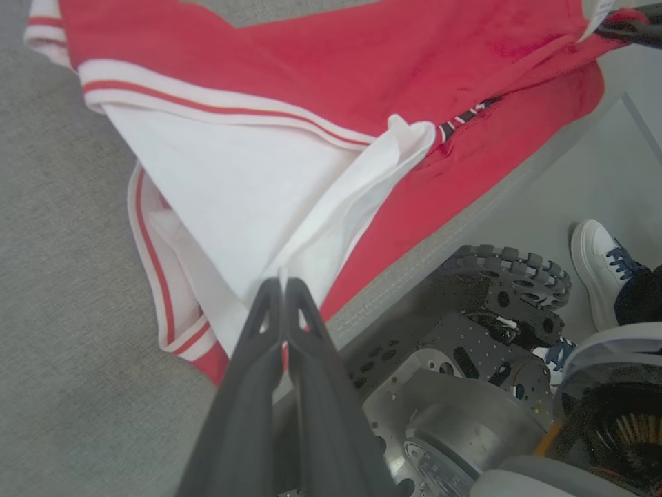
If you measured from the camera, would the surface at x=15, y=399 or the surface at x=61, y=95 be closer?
the surface at x=15, y=399
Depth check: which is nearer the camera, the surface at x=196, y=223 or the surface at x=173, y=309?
the surface at x=196, y=223
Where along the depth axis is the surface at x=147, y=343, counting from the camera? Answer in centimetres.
15.8 cm
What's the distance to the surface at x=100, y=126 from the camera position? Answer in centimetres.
15.6 cm
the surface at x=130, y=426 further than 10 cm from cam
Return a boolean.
true
